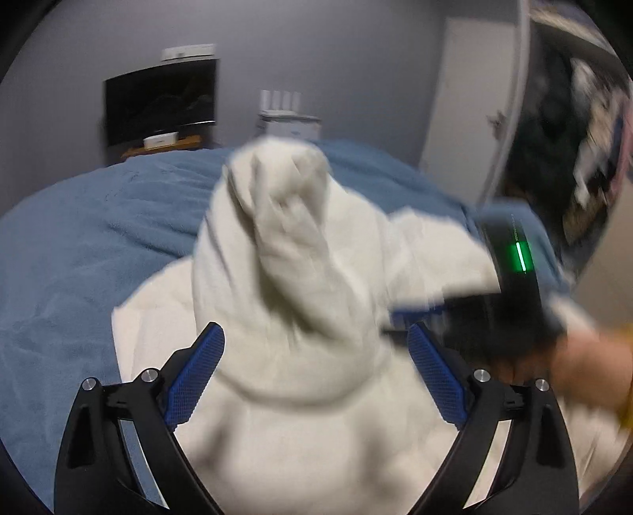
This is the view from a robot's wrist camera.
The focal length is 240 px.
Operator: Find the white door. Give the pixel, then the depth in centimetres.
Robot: (471, 107), 150.6 cm
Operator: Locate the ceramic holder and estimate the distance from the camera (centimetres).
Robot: I'd need a view that shows the ceramic holder, and this one doesn't.
